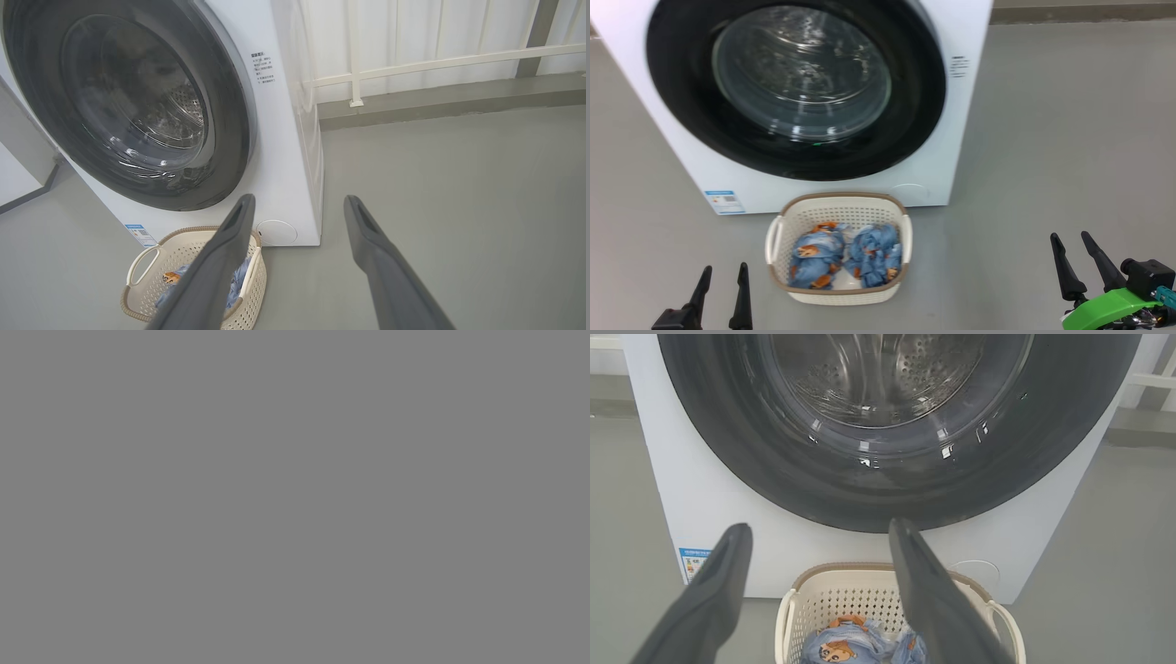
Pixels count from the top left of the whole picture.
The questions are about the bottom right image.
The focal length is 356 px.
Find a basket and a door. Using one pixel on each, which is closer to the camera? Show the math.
Basket: at (832, 576), depth ≈ 55.0 cm
Door: at (707, 394), depth ≈ 39.1 cm
Compare the depths: 39.1 < 55.0
Closer to the camera: door
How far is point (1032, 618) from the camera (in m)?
0.66
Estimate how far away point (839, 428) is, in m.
0.48
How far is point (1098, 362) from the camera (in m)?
0.36
